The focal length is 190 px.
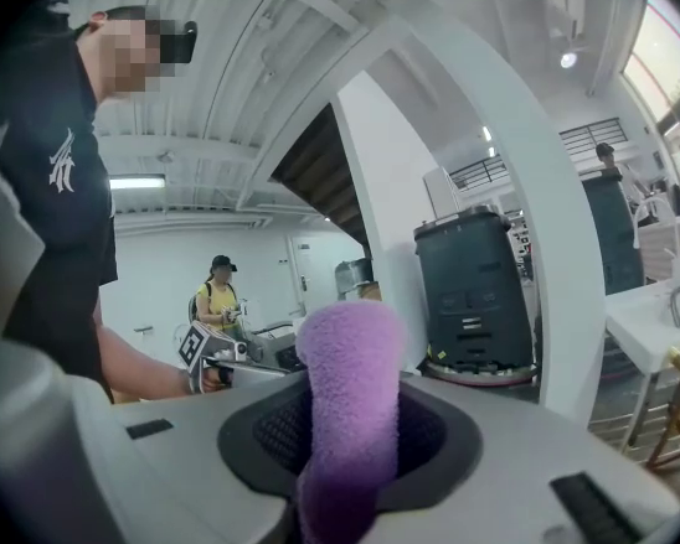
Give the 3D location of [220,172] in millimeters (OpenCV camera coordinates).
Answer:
(-1555, -1293, 2097)

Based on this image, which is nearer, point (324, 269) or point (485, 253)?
point (485, 253)

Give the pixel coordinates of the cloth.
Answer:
(351, 362)

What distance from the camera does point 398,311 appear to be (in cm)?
108.8

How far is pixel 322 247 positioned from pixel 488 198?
453.6cm

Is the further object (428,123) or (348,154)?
(428,123)

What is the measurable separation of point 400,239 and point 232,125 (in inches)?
77.28

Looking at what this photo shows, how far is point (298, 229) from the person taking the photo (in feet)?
13.00

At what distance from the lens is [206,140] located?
1541mm

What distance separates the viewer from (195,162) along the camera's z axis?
5.860 ft

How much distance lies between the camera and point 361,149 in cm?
120.9

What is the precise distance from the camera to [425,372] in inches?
42.30

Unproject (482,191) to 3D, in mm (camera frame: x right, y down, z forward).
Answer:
(3796, -2230, 4149)

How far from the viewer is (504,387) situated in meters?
0.69

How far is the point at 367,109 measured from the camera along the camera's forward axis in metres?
1.51

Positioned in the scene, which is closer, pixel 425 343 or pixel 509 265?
pixel 509 265

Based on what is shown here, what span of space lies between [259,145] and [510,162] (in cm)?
234.1

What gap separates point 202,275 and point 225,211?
1146 mm
